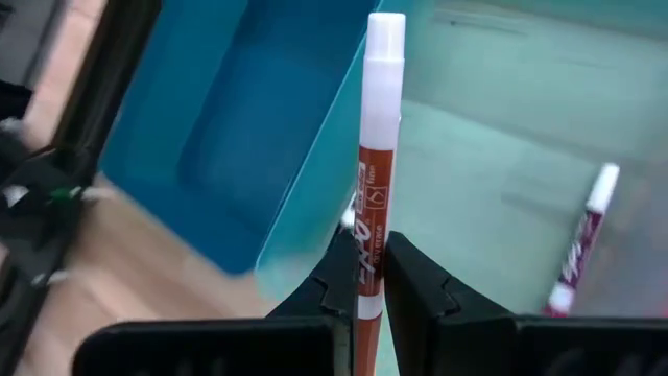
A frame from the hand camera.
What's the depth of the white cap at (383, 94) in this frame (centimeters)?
I'd say 7.3 cm.
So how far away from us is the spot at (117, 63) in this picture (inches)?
The camera is 15.6 in from the spot at (117, 63).
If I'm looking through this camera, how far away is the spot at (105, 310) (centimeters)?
Looks like 36.4 cm.
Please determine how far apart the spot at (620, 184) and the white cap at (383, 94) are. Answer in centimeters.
About 20.3 cm apart.
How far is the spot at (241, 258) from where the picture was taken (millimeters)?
Approximately 247 mm.
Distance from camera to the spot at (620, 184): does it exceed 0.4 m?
Nope
